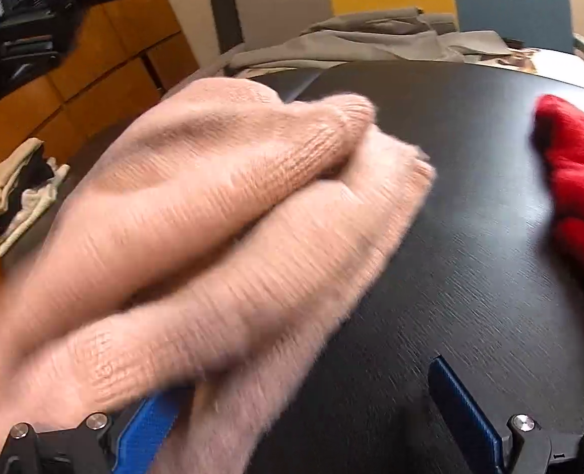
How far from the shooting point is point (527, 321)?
11.9 centimetres

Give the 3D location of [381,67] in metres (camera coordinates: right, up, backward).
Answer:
(0.133, 0.265, -0.413)

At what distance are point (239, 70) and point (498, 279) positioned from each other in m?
1.009

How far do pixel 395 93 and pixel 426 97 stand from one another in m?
0.042

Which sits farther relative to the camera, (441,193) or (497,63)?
(497,63)

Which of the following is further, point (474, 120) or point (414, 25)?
point (414, 25)

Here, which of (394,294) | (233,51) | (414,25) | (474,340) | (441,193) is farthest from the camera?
(233,51)

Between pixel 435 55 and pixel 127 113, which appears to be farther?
pixel 127 113

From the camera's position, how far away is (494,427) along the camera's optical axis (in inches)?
2.27

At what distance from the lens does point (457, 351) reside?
12.5 cm

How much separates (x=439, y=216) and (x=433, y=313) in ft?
0.232

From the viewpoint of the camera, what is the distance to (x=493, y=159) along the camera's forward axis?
0.673 ft

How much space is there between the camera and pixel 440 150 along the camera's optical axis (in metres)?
0.232

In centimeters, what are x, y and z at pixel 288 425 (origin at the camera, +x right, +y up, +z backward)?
(-0.2, -9.0, -12.8)

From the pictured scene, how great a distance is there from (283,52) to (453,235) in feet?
2.813

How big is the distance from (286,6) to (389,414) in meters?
1.129

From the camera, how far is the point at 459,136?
0.785 feet

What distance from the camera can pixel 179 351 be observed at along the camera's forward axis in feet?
0.290

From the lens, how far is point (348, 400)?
5.05 inches

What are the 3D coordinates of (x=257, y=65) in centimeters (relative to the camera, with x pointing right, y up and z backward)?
(-10.9, 53.1, -85.1)

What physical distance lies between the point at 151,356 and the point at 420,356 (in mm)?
117

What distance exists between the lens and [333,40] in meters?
0.733

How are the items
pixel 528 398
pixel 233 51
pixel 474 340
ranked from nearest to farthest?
1. pixel 528 398
2. pixel 474 340
3. pixel 233 51
